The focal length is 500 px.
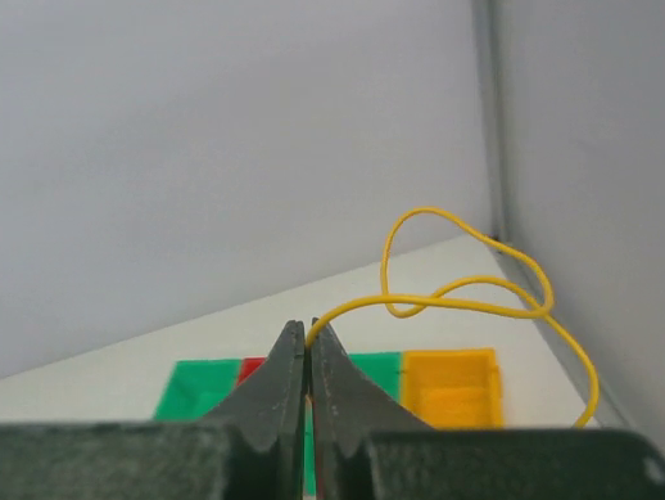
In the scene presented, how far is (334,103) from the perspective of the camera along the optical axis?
2.478 feet

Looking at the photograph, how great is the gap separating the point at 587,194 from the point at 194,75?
534 mm

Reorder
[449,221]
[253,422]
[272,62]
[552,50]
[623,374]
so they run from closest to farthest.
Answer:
[253,422], [552,50], [623,374], [272,62], [449,221]

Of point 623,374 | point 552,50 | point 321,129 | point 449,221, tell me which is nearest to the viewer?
point 552,50

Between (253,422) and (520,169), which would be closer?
(253,422)

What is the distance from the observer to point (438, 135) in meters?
0.814

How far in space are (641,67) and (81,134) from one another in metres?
0.693

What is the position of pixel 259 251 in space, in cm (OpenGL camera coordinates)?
(-13.1, -0.3, -89.8)

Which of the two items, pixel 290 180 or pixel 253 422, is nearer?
pixel 253 422

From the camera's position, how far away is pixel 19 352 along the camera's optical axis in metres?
0.958

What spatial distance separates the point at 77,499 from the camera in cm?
2.9

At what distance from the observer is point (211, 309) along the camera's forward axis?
0.961m

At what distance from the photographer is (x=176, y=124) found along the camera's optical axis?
0.737 metres

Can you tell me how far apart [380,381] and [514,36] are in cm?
49.3

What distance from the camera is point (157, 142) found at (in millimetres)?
749

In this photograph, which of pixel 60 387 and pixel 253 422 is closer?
pixel 253 422

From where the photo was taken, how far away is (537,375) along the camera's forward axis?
0.682 meters

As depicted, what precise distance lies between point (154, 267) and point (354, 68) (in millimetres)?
482

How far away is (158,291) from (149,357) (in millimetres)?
128

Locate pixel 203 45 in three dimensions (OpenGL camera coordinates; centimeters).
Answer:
(-17.5, 27.6, -67.9)

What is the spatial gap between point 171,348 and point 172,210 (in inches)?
10.73

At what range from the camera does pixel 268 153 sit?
2.584ft

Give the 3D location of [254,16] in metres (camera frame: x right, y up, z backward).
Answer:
(-0.103, 0.309, -0.668)
